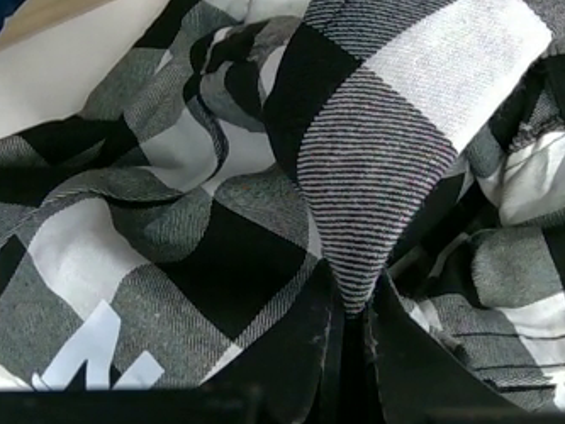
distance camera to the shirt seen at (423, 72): 4.2 inches
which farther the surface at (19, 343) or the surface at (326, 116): The surface at (19, 343)
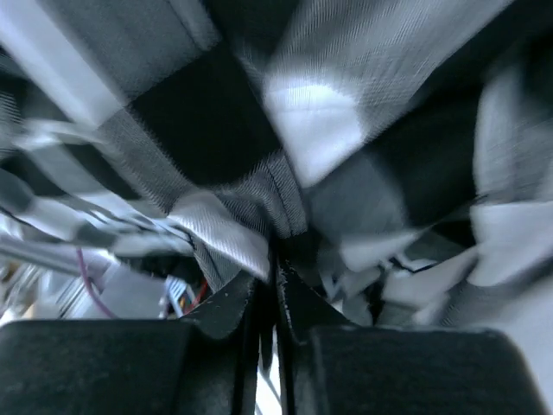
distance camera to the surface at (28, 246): 27.3 inches
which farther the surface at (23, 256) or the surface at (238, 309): The surface at (23, 256)
